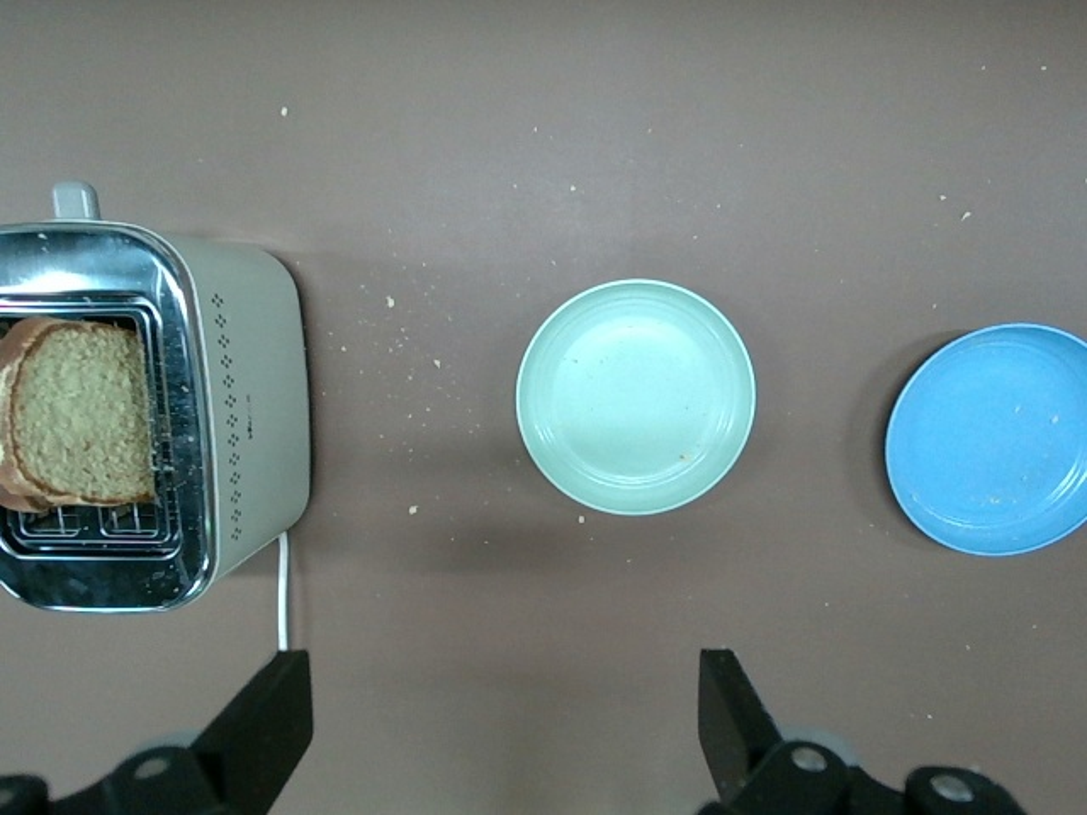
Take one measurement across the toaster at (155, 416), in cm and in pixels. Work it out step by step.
True span: about 23.7 cm
Edges: (155, 233), (155, 610)
Span in the image = 610 - 233 = 377 px
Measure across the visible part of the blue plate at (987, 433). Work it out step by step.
True span: about 19.2 cm
Edges: (986, 330), (986, 554)
Span in the image = 554 - 330 = 224 px
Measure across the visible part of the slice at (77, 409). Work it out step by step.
True span: about 10.4 cm
Edges: (77, 321), (77, 503)
Span in the image = 503 - 321 = 182 px
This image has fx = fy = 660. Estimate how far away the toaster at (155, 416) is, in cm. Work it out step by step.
Distance = focal length * true span / span in the image = 660 * 23.7 / 377 = 41.5 cm
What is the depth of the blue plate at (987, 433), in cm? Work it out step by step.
Distance = focal length * true span / span in the image = 660 * 19.2 / 224 = 56.6 cm
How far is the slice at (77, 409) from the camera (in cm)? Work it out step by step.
Distance = focal length * true span / span in the image = 660 * 10.4 / 182 = 37.7 cm
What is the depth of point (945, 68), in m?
0.523
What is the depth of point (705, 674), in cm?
14.4
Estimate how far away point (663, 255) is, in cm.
55.1
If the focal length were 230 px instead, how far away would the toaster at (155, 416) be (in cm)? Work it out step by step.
Distance = focal length * true span / span in the image = 230 * 23.7 / 377 = 14.5 cm
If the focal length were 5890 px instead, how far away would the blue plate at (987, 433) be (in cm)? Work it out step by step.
Distance = focal length * true span / span in the image = 5890 * 19.2 / 224 = 504.9 cm
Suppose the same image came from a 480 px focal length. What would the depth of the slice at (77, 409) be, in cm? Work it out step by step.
Distance = focal length * true span / span in the image = 480 * 10.4 / 182 = 27.4 cm
